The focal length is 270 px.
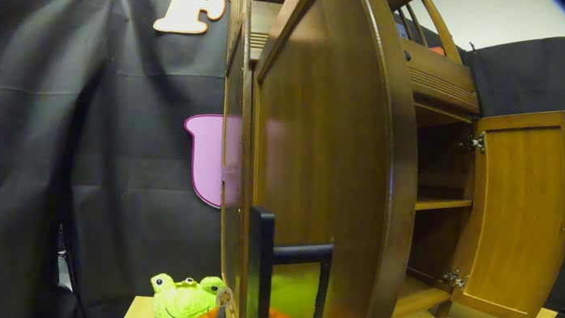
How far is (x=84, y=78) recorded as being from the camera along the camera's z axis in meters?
0.437

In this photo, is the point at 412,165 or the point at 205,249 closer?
the point at 412,165

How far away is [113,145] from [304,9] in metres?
0.612

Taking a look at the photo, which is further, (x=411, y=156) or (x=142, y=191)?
(x=142, y=191)

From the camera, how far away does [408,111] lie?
0.340 feet

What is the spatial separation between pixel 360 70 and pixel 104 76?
0.689 metres

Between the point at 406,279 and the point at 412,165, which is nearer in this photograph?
the point at 412,165

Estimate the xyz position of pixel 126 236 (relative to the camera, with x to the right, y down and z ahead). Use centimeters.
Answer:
(-42.3, 23.3, 59.1)

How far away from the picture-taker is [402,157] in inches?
3.95

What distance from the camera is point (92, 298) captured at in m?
0.446

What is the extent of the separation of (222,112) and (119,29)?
1.504 ft

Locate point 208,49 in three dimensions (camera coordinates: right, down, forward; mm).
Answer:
(-199, -368, 680)

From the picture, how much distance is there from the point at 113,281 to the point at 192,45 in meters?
0.792

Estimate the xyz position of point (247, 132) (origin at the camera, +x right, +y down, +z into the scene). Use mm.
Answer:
(-45, -40, 343)

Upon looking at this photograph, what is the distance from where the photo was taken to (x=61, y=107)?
37.5 centimetres

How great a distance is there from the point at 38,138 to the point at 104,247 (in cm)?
36.4

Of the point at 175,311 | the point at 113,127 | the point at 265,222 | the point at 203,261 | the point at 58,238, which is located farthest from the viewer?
the point at 203,261

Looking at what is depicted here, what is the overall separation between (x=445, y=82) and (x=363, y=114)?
49.1 centimetres

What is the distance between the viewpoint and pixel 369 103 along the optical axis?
113mm

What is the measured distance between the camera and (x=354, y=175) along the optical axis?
12.3cm

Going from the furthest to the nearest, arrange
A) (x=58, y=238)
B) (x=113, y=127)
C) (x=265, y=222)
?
(x=113, y=127) > (x=58, y=238) > (x=265, y=222)

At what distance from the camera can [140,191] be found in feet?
2.036

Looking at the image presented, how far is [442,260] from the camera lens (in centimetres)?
56.5
